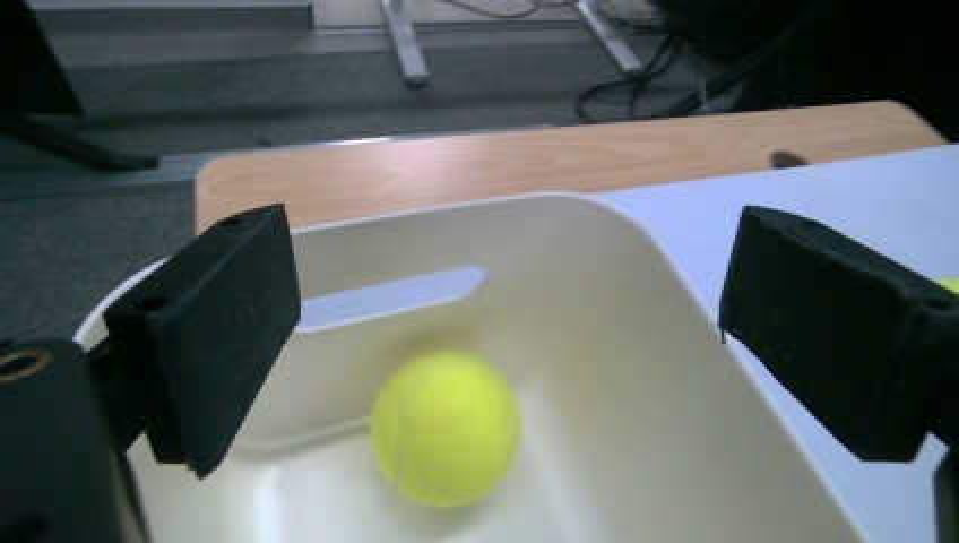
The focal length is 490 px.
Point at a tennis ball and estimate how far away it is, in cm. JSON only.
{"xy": [448, 421], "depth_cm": 21.0}
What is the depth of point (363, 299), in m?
0.289
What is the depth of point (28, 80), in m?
0.949
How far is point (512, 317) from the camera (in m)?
0.238
